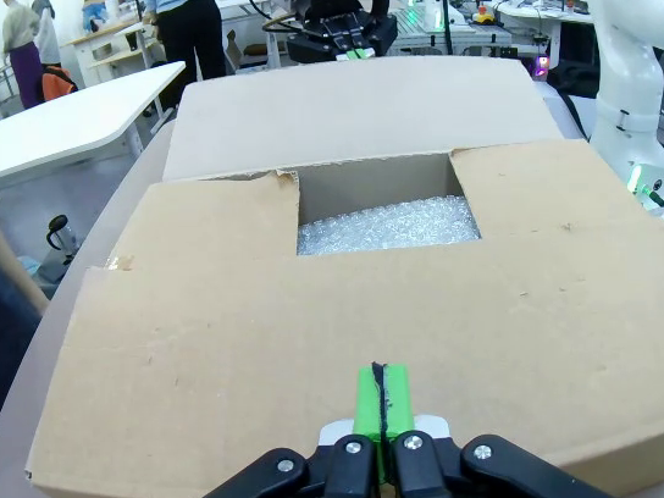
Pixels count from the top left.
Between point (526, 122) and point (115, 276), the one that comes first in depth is point (115, 276).
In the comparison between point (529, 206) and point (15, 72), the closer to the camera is point (529, 206).
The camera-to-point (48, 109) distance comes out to 112.6 centimeters.
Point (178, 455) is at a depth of 14.5 centimeters.
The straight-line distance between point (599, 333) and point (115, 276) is 25.5 centimeters.
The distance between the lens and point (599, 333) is 16.2 centimeters.
